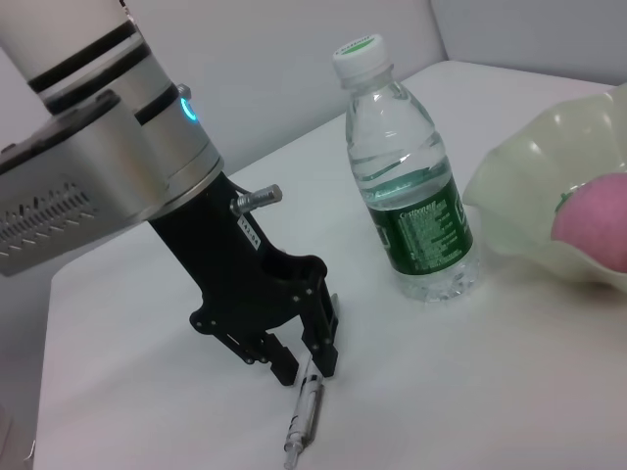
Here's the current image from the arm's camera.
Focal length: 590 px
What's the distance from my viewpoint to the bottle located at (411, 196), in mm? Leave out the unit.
364
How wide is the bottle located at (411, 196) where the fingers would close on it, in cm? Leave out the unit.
5.8
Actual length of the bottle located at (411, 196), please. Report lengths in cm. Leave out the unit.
17.9
